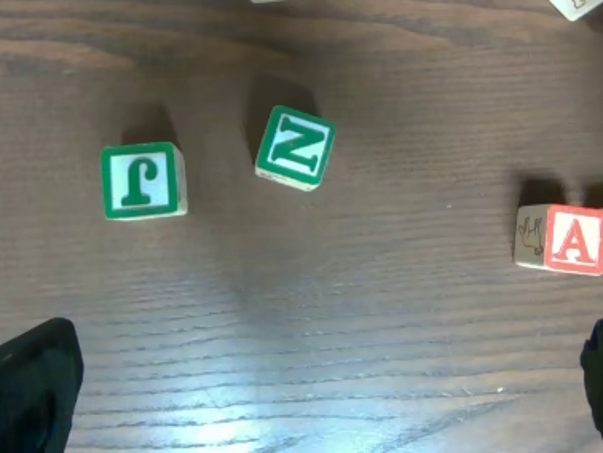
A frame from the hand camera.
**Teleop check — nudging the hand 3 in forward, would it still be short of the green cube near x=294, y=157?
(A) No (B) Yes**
B

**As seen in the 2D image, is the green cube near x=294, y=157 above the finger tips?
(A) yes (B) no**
A

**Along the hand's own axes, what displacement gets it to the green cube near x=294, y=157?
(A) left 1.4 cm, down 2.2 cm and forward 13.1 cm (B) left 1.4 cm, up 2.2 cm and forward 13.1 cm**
A

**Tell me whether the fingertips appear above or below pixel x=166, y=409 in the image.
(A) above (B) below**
A

